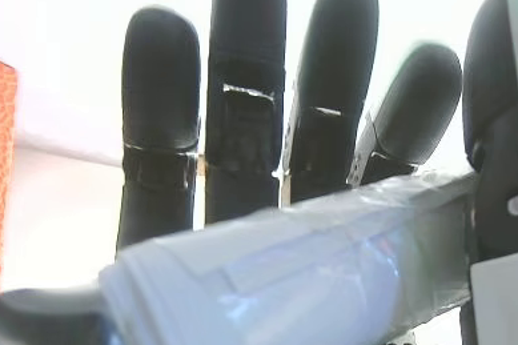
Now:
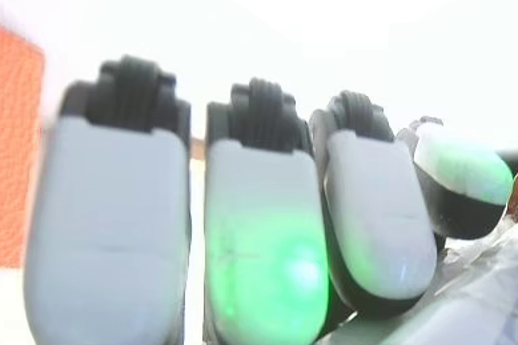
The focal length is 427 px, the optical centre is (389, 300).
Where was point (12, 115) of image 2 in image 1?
out of view
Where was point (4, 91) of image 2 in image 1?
out of view
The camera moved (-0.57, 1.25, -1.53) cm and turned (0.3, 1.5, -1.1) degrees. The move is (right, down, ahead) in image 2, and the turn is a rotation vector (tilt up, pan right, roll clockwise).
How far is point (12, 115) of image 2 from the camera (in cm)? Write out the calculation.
Match in image 1: out of view, so can't triangulate
Depth ≈ 18.2 cm
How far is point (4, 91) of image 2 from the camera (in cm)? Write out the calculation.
Match in image 1: out of view, so can't triangulate
Depth ≈ 17.8 cm
